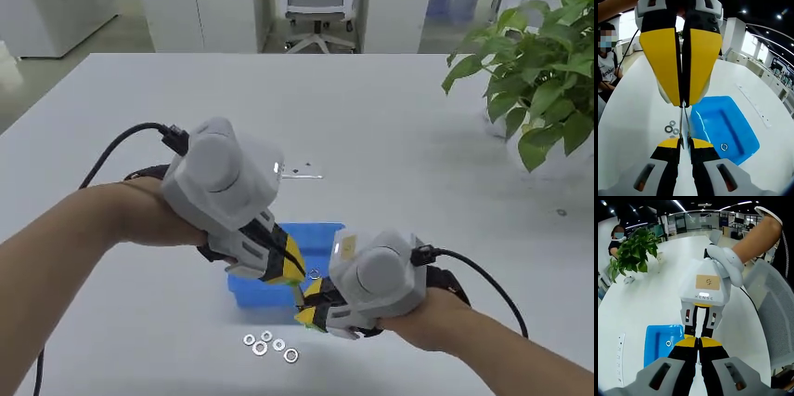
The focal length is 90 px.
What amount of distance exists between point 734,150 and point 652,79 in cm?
37.6

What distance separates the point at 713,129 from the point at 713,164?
0.157m

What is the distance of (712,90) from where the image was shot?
1.118ft

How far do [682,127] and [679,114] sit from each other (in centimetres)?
4.1

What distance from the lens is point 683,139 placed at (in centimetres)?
17.2

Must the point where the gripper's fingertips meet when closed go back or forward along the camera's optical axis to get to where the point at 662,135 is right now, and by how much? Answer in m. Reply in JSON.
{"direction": "forward", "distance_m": 0.043}

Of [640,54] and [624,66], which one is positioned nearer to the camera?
[624,66]

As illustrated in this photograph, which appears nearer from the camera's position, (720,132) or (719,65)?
(720,132)

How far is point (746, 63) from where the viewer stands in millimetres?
2380

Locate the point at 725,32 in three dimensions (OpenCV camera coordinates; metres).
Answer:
(1.552, -3.190, 3.158)

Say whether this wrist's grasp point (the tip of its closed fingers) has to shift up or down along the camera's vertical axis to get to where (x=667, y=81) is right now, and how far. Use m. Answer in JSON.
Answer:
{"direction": "up", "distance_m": 0.074}

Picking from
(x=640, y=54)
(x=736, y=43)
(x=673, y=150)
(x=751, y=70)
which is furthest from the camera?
(x=736, y=43)

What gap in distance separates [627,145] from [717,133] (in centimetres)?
21.6

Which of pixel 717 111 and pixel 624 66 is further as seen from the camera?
pixel 624 66

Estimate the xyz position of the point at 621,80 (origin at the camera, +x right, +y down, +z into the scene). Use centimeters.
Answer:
(-33.0, -8.4, 27.5)

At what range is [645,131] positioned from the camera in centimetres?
16.2

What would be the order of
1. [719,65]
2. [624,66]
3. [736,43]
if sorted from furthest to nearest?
[736,43] > [624,66] > [719,65]

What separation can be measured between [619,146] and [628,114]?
0.302 feet

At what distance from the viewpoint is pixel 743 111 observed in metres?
0.284

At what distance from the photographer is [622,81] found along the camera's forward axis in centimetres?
27.3

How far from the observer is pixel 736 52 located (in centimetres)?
309.6

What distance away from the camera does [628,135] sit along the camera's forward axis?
0.454ft

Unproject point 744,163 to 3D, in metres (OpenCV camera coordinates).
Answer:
(0.128, 0.159, 0.144)

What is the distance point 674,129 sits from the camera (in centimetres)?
18.6

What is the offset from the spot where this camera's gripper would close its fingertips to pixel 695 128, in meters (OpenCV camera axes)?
(0.009, 0.005, 0.070)

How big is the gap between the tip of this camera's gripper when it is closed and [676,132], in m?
0.068

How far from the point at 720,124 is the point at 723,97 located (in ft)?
0.242
